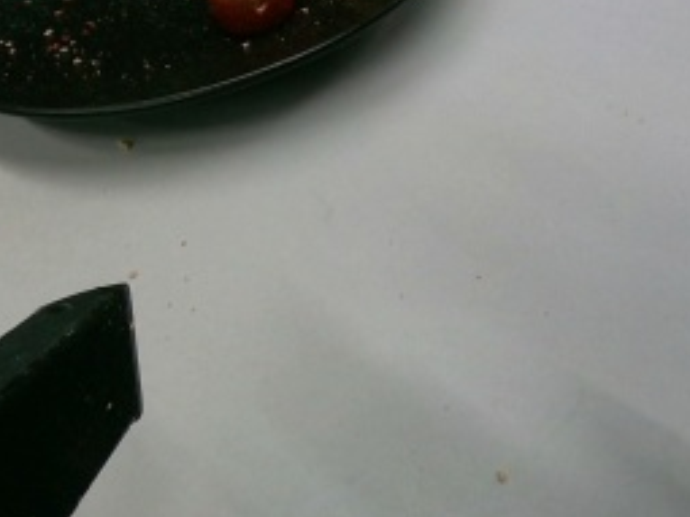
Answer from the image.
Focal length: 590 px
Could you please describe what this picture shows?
A white surface scattered with small crumbs, with part of a dark, round-edged dish holding something red at the top left and a dark gripper finger at the lower left.
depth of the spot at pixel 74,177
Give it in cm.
Roughly 18 cm.
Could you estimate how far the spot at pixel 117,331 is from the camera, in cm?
Roughly 9 cm.
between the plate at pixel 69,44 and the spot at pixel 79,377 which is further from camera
The plate at pixel 69,44.
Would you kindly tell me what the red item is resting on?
The red item is on the dark, crumb-covered plate.
